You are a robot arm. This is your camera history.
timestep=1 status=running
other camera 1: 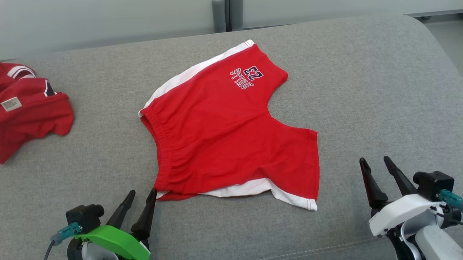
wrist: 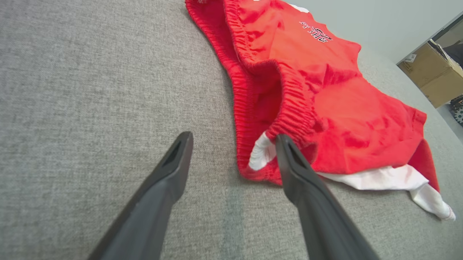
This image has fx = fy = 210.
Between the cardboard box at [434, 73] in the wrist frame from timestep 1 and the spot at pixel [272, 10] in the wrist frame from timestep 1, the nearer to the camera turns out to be the spot at pixel [272, 10] in the wrist frame from timestep 1.
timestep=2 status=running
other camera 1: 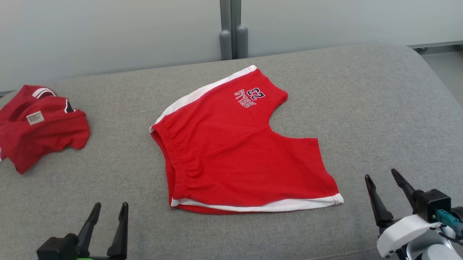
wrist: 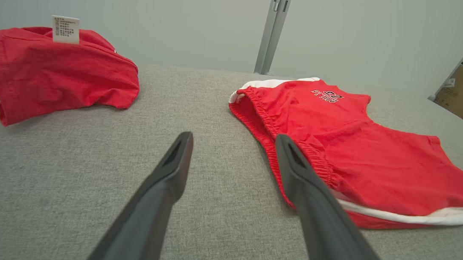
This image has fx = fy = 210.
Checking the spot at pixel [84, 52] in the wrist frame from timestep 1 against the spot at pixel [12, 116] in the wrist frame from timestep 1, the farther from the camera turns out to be the spot at pixel [84, 52] in the wrist frame from timestep 1.
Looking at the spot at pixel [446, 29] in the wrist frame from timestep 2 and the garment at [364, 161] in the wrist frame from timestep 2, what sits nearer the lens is the garment at [364, 161] in the wrist frame from timestep 2.
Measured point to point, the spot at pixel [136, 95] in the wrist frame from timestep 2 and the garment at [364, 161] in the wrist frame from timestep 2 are 31 cm apart.
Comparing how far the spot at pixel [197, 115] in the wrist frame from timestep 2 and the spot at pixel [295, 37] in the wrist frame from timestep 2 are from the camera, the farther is the spot at pixel [295, 37] in the wrist frame from timestep 2.
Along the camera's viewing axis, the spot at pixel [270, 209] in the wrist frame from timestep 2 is 20 cm out.
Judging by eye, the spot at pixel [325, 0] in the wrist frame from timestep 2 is 68 cm from the camera.
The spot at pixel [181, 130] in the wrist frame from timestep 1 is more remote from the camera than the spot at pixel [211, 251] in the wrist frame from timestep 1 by 2 cm.
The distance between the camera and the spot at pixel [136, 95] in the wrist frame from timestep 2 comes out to 28 cm.
